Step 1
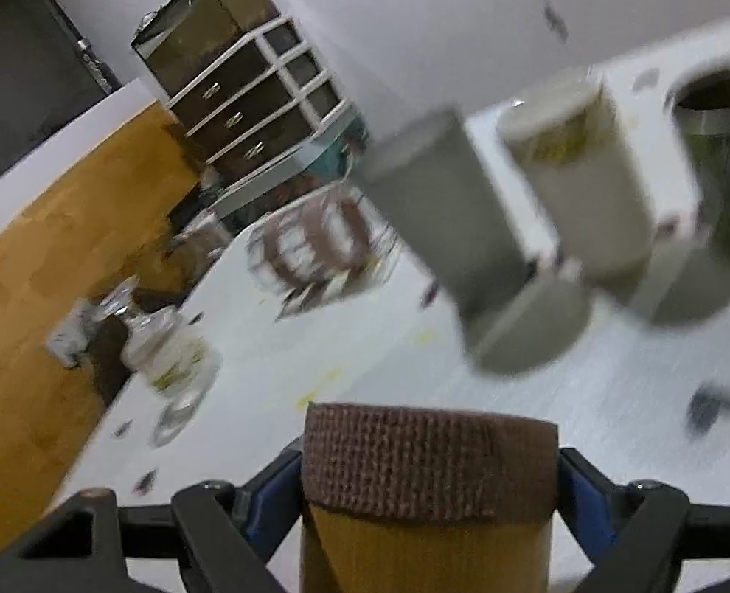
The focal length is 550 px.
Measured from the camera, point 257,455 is 368mm away.
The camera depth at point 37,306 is 1126mm.
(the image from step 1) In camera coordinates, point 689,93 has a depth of 226mm.
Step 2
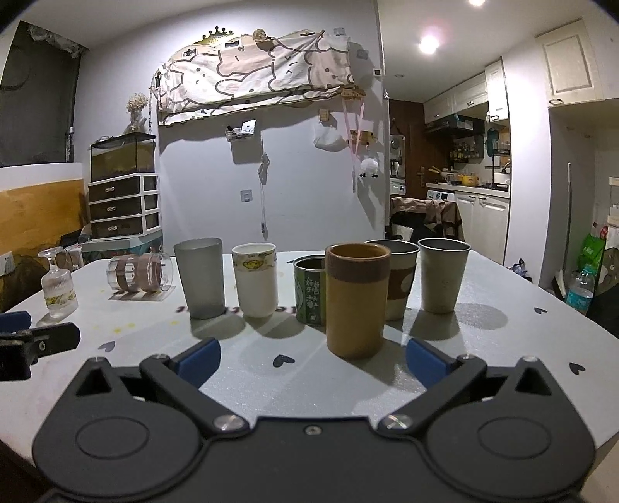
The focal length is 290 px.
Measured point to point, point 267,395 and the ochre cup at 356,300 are 131mm apart.
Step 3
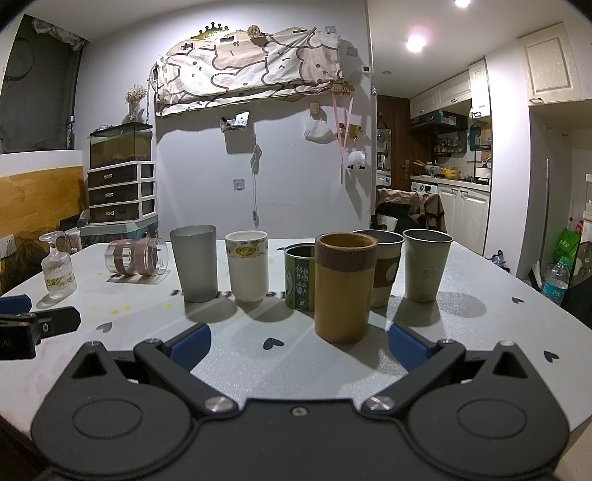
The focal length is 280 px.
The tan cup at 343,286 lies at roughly 291mm from the camera.
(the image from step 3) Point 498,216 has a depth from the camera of 1575mm.
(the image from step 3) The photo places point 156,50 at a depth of 1034mm.
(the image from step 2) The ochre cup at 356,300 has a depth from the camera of 290mm.
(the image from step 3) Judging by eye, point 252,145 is 1235mm from the camera.
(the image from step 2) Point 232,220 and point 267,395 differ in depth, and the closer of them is point 267,395.
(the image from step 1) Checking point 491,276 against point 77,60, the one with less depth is point 491,276.
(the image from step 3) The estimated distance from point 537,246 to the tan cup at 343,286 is 1822mm.
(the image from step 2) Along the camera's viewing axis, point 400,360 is 306mm out.
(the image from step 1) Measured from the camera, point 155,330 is 489mm away.
